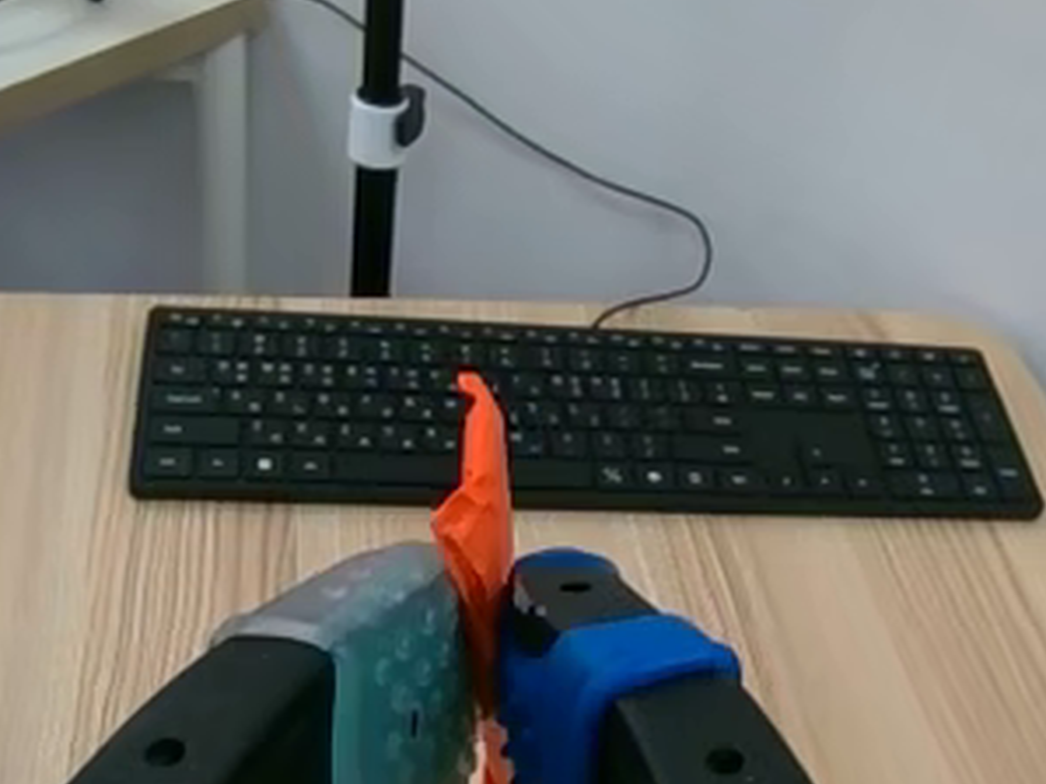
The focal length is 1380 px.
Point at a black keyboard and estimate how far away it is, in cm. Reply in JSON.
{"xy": [292, 407], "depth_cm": 60.3}
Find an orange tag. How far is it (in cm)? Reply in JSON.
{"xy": [484, 565], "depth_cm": 12.6}
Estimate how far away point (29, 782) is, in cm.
46.7
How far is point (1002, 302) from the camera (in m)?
0.752
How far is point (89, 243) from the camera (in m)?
1.056
